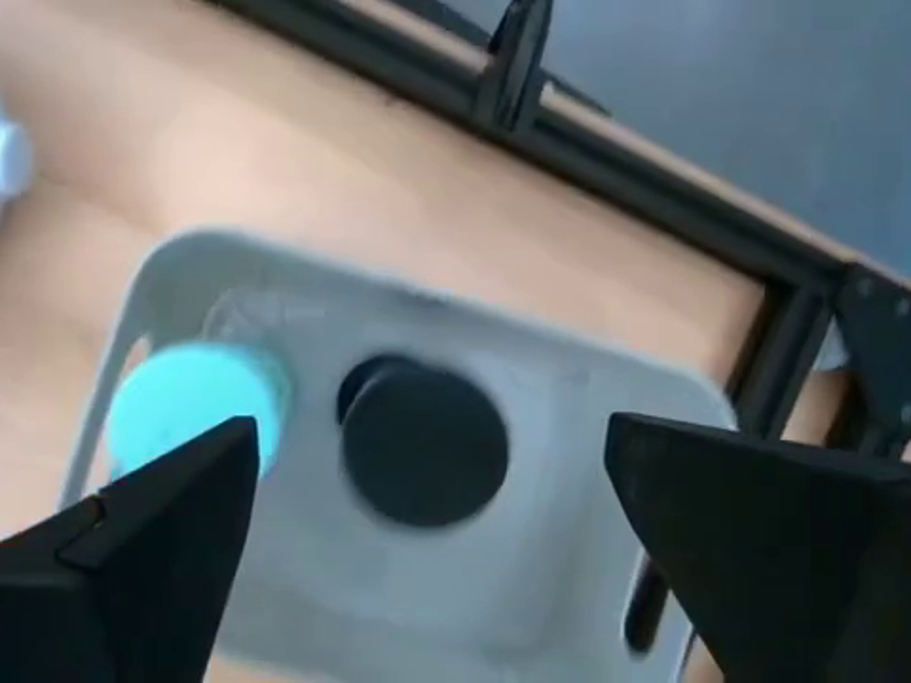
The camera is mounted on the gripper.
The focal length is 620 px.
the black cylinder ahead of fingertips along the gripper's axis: 5 cm
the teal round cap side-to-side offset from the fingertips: 6 cm left
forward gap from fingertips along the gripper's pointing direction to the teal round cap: 5 cm
